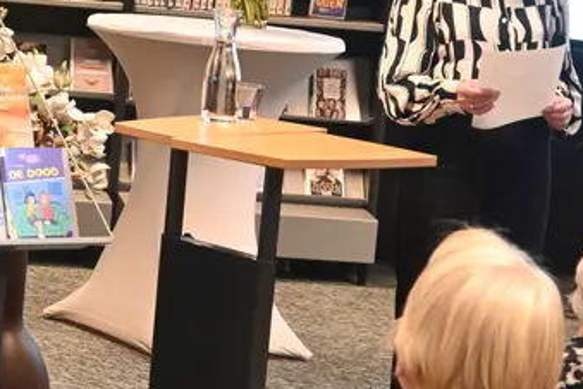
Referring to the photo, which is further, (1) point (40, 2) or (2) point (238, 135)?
(1) point (40, 2)

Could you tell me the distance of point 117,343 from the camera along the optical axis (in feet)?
19.5

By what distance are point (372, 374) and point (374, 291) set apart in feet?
4.48

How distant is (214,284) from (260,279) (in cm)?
14

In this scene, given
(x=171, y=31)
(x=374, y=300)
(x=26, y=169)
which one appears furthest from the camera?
(x=374, y=300)

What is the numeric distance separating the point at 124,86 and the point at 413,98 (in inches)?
121

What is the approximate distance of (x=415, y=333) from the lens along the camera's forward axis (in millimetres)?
2146

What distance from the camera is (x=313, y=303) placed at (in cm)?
686

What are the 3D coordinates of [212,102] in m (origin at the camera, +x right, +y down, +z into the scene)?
(-0.20, -0.23, 4.31)

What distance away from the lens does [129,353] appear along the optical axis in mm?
5814

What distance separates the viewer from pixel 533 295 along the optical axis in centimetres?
211

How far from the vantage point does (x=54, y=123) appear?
408 centimetres

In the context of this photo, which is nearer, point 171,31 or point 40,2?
point 171,31

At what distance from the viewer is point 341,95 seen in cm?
746

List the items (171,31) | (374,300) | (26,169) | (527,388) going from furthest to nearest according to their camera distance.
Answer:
(374,300), (171,31), (26,169), (527,388)

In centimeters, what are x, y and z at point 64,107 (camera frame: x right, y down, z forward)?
(-53, -20, 408)

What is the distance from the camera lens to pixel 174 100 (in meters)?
5.55

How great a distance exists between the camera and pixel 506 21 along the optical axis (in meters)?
4.45

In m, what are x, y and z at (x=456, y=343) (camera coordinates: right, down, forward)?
(0.20, 0.18, 2.10)

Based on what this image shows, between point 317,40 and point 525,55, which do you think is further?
point 317,40

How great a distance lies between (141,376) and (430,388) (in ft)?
11.5

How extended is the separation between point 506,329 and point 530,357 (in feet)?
0.16

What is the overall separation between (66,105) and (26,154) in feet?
0.79
